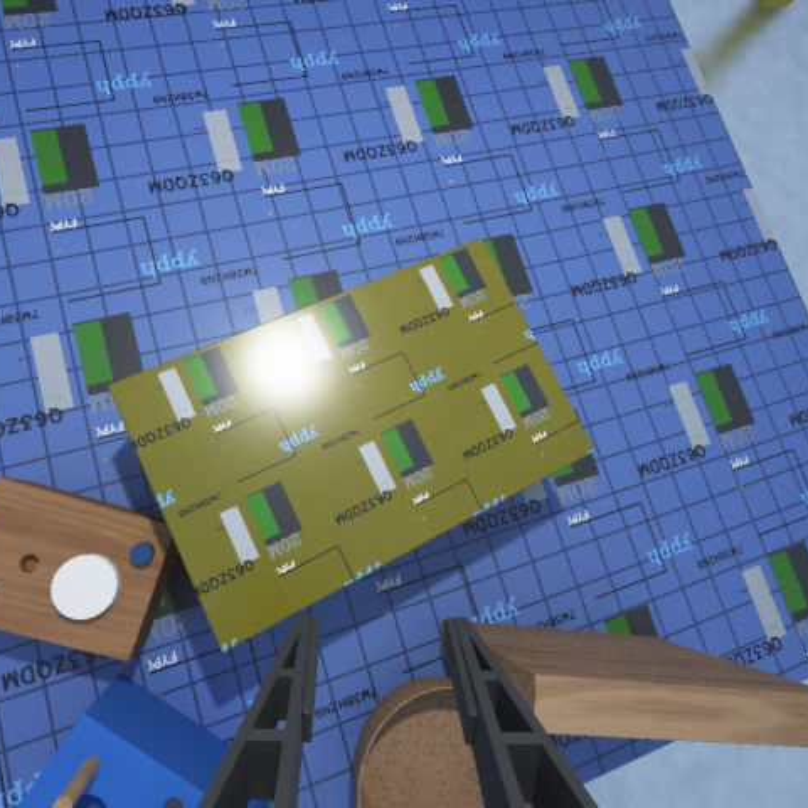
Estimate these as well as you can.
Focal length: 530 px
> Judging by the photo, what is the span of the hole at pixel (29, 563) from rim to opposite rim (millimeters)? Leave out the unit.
11
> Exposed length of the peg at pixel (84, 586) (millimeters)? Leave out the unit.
8
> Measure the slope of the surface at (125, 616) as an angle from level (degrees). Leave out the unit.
0
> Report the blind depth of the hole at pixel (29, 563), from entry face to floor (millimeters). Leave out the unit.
9
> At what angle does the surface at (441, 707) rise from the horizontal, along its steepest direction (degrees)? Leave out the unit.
0
